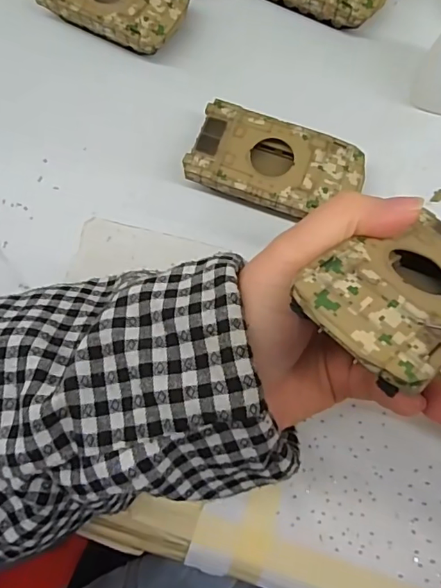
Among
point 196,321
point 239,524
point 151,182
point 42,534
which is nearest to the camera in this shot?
point 196,321

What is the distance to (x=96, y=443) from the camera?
0.174 meters

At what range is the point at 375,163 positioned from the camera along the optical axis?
297 mm

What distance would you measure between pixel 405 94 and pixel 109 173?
0.196 m

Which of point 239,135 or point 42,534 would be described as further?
point 239,135

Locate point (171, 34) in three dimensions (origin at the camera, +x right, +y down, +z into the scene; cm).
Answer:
(-3.2, -16.7, 30.2)

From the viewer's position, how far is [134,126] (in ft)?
1.006

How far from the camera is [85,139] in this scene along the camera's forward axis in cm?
30.6

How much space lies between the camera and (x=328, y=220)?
17.6cm

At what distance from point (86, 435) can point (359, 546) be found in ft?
0.511

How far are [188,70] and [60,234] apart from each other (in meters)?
0.135

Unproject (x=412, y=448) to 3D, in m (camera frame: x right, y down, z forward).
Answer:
(0.099, 0.078, 0.262)

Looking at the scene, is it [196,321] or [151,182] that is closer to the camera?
[196,321]

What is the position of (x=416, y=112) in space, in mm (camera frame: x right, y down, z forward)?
(124, -116, 304)

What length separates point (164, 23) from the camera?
0.300 m

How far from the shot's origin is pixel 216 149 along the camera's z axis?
27.4 cm

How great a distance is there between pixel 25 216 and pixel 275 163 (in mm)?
154

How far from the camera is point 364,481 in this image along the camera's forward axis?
0.849 feet

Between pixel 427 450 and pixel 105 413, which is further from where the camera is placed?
pixel 427 450

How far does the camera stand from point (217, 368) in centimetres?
16.9

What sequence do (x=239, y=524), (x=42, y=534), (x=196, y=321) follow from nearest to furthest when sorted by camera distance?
1. (x=196, y=321)
2. (x=42, y=534)
3. (x=239, y=524)

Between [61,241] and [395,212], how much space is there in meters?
0.194
